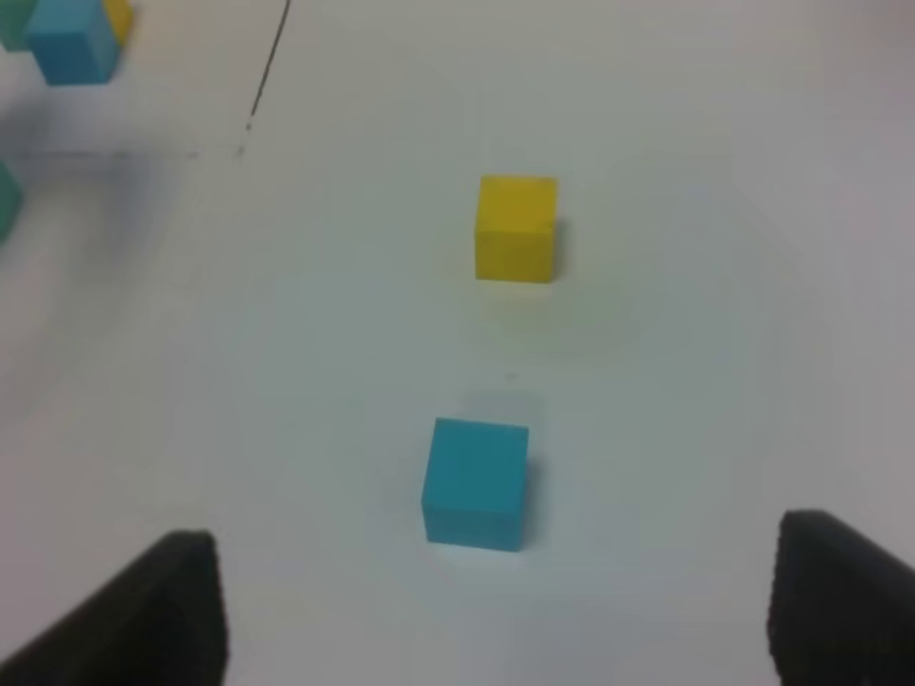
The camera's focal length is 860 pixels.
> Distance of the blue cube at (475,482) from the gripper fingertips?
8.8 in
